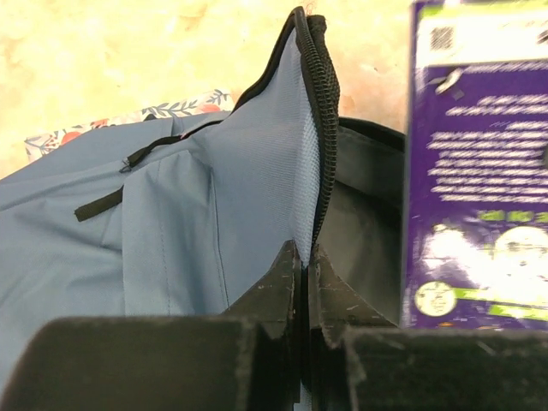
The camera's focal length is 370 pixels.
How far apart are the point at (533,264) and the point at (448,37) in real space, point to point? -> Somewhere around 5.1 inches.
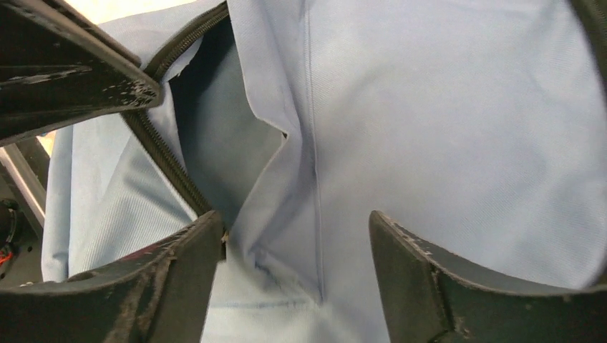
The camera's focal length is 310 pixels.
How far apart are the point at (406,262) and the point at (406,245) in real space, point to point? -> Somewhere around 0.2 inches.
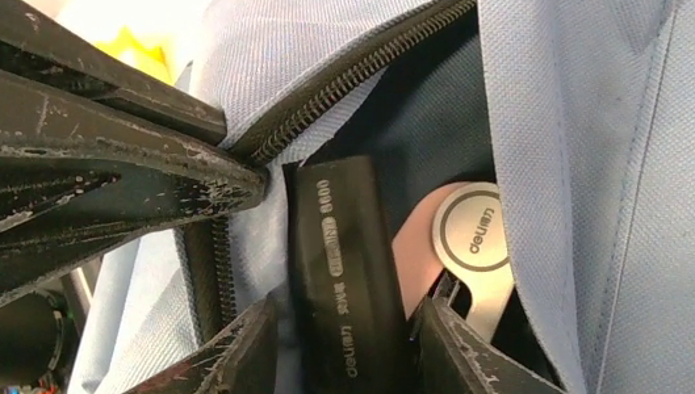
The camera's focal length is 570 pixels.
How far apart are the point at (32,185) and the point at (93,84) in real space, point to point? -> Somewhere around 0.8 inches.
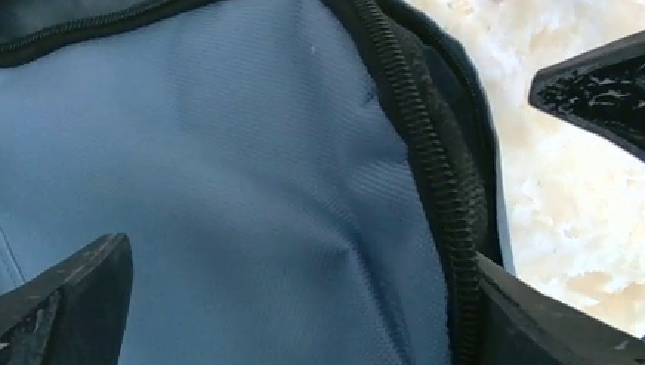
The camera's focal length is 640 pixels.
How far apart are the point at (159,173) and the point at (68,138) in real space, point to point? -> Somewhere around 1.3 inches.
